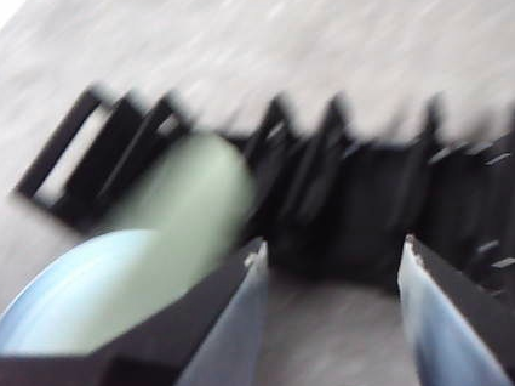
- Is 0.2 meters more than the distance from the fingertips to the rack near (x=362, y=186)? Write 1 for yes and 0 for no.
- 0
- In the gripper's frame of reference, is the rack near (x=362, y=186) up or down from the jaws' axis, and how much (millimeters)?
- 106 millimeters down
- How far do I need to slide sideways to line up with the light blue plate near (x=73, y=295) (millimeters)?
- 200 millimeters left
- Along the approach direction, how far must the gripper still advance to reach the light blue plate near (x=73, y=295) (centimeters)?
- 23.5 centimeters
